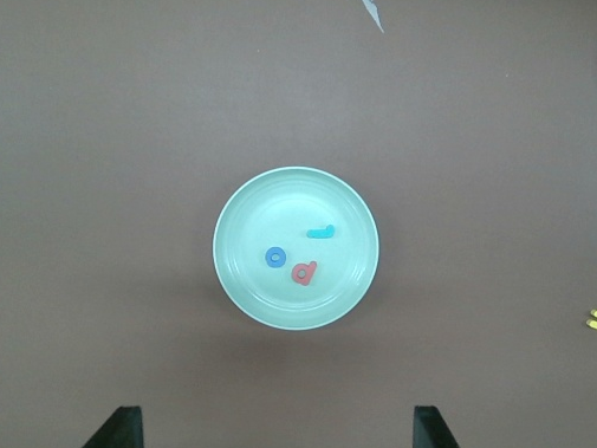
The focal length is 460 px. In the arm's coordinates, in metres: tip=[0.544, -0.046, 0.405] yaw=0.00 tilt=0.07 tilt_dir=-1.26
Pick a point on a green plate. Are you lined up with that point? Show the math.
Green plate: pixel (285, 208)
Spot straight below the gripper: (292, 240)
Error right in the picture ≈ -0.008 m
Error up in the picture ≈ 0.040 m
Picture right, in the arm's axes = (cos(yaw), sin(yaw)) = (cos(0.00), sin(0.00)) = (1.000, 0.000)
Picture up, in the arm's axes = (-sin(yaw), cos(yaw)) = (0.000, 1.000)
Move = error right × picture right + error up × picture up = -0.008 × (1.000, 0.000) + 0.040 × (0.000, 1.000) = (-0.008, 0.040) m
Target = tip + move = (0.544, -0.046) + (-0.008, 0.040) = (0.536, -0.006) m
Length of the move = √((-0.008)² + 0.040²) = 0.041 m
Lined up (within 0.02 m)? 0.041 ≥ 0.02, so no
